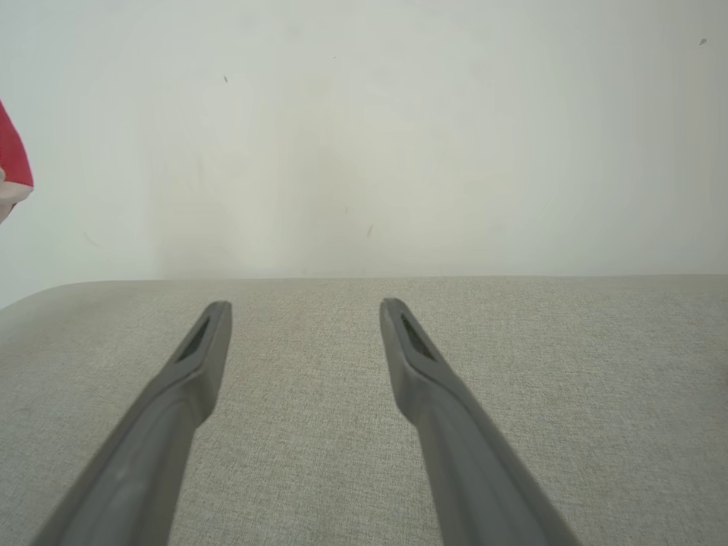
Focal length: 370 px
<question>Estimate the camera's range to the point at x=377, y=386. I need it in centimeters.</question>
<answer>25.6 centimeters</answer>
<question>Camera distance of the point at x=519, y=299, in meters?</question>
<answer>0.353 meters</answer>
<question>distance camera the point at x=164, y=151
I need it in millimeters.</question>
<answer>593 millimeters</answer>
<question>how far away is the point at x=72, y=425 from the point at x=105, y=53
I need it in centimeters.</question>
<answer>58.1 centimeters</answer>
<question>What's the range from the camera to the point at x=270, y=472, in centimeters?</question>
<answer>20.0 centimeters</answer>
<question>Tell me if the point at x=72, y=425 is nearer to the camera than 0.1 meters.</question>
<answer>no</answer>
